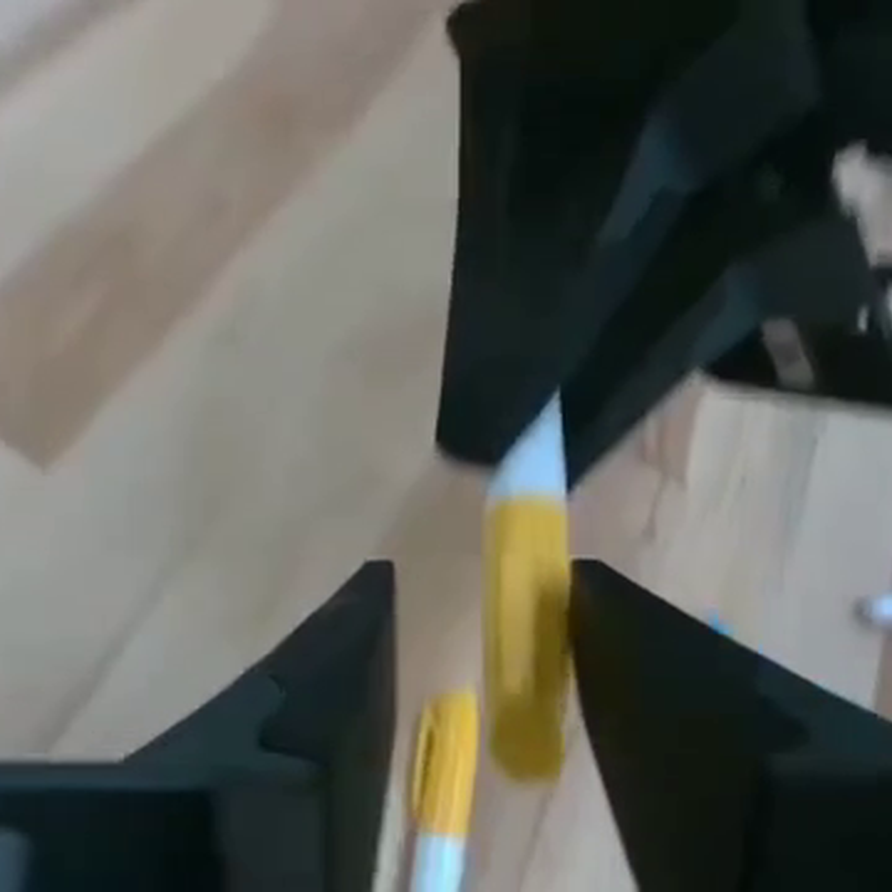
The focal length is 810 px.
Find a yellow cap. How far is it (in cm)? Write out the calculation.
Pixel: (526, 630)
Edge pixels: (523, 779), (530, 499)
Apparent size = √((530 − 523)² + (779 − 499)²) = 280 px
Actual size ≈ 3.7 cm
Depth = focal length × actual size / apparent size = 810 × 3.7 / 280 = 10.7 cm
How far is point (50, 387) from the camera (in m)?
0.222
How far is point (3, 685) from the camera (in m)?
0.190
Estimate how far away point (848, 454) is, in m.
0.315
